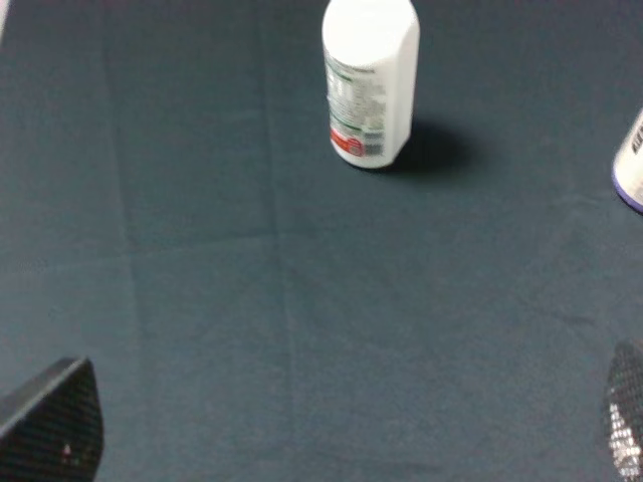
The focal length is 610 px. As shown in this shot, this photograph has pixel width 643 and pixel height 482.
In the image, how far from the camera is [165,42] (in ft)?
1.601

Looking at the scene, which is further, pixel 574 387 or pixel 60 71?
pixel 60 71

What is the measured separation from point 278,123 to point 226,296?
14.0 centimetres

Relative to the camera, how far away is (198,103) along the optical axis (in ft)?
1.516

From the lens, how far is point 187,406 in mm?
355

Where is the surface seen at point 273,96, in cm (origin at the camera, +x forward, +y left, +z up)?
(46.1, 4.0, 11.2)

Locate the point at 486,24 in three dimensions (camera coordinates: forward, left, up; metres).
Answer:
(0.481, -0.125, 0.172)

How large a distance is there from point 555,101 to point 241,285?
26.1cm

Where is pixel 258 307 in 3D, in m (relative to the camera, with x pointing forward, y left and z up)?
(0.388, 0.044, -0.040)

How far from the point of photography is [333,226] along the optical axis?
0.412 m

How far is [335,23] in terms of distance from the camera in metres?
0.338

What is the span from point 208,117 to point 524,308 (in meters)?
0.262

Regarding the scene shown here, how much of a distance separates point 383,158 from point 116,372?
0.218m

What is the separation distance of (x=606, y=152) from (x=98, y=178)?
35.7 centimetres

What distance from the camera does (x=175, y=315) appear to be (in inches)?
15.24

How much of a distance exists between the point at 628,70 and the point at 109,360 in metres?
0.417

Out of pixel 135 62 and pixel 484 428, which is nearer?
pixel 484 428

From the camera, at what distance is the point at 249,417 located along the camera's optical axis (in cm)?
35.0

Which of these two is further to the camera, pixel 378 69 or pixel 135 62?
pixel 135 62

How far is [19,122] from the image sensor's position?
466 millimetres

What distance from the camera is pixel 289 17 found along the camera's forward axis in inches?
19.40
